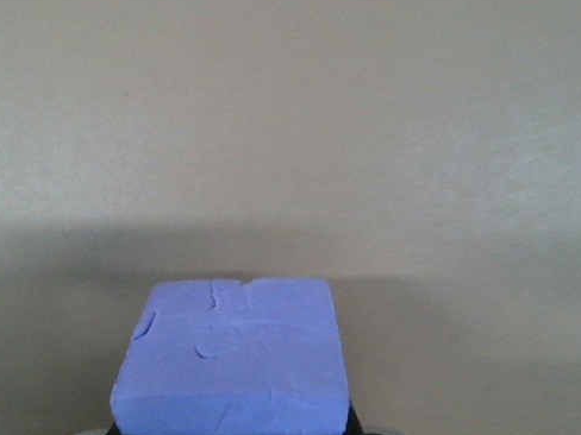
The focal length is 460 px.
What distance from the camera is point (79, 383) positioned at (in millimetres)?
234

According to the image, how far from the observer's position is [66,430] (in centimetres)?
23.5

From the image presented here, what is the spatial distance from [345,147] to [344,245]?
0.151 feet

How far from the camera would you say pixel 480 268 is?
213 millimetres

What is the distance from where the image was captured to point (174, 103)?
0.746ft

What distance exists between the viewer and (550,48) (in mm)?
209

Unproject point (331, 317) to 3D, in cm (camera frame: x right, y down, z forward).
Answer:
(1.2, 2.9, 13.3)

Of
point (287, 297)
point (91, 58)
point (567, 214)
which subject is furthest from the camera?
point (91, 58)

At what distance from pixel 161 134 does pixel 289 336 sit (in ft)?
0.466

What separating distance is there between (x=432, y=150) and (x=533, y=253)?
6.5 cm

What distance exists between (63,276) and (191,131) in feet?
0.332

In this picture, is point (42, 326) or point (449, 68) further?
point (42, 326)

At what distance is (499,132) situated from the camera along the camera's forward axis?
21.1 centimetres

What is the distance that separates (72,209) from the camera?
0.234 metres

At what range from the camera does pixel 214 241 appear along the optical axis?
8.89 inches

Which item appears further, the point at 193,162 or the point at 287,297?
the point at 193,162

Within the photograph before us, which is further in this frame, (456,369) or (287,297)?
(456,369)

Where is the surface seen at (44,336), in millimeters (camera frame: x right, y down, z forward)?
(-130, 63, 236)

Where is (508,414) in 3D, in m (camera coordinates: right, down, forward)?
(0.101, 0.091, 0.212)

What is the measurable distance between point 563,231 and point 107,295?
220 millimetres

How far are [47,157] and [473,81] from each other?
8.37 inches

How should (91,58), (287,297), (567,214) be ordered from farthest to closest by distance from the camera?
(91,58) > (567,214) > (287,297)

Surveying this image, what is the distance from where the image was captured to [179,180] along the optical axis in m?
0.227
